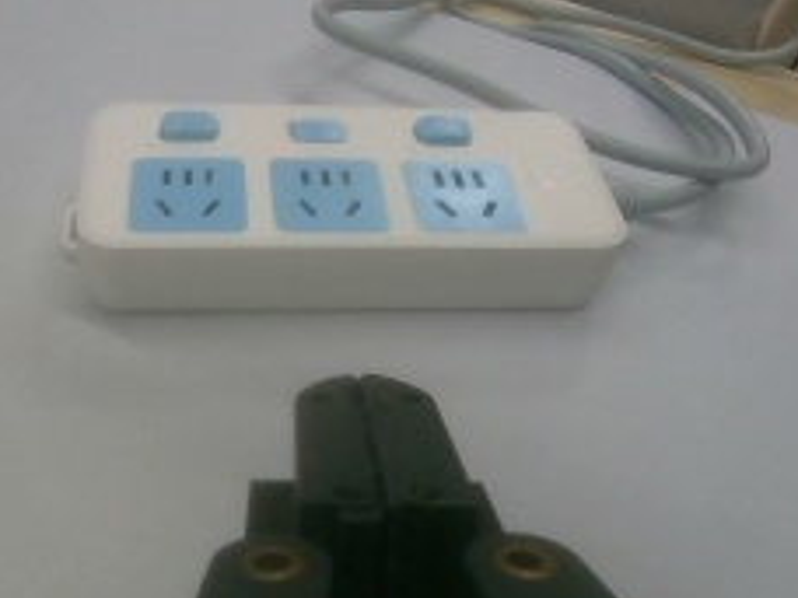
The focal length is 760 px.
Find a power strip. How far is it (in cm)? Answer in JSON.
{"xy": [344, 204], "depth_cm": 22.8}
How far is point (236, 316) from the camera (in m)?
0.237
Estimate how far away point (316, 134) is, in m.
0.249
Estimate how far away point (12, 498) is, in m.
0.195
